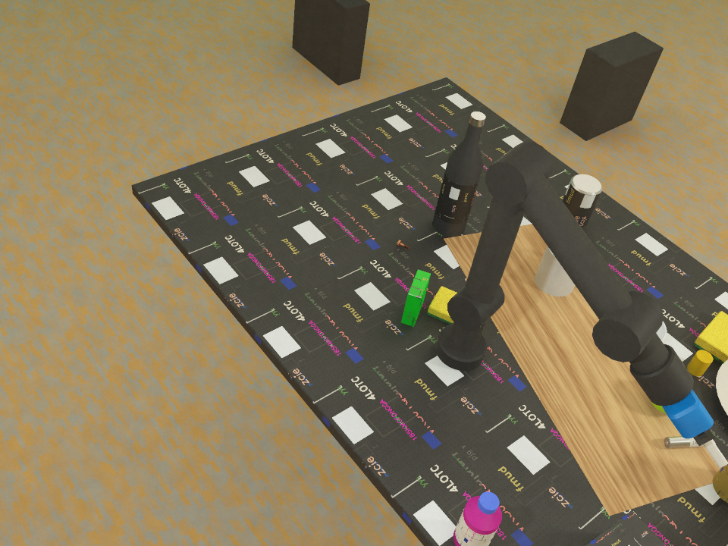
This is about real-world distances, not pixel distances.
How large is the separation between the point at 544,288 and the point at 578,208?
0.797 feet

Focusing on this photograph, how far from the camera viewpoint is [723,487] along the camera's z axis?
132.9cm

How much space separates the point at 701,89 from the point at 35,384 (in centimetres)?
340.1

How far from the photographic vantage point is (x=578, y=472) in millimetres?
1350

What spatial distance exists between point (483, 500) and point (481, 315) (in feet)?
1.114

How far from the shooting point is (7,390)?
2206mm

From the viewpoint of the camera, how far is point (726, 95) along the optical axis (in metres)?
3.908

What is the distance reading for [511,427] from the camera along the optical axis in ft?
4.588

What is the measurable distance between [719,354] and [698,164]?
2.130 metres

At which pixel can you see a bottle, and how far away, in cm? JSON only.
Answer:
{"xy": [460, 181], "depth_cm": 162.7}

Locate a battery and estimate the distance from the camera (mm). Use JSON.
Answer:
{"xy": [680, 442], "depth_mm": 1396}

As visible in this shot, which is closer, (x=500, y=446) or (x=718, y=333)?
(x=500, y=446)

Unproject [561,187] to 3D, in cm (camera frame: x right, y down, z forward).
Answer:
(49.3, -21.3, 191.9)

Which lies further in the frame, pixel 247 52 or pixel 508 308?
pixel 247 52

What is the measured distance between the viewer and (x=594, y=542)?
116.7 centimetres

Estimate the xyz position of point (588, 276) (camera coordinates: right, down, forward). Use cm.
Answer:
(32.7, 0.5, 112.2)

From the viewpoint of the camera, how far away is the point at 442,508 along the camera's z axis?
4.164 feet

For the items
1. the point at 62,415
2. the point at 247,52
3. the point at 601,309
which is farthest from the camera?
the point at 247,52

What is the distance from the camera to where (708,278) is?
1.748 metres
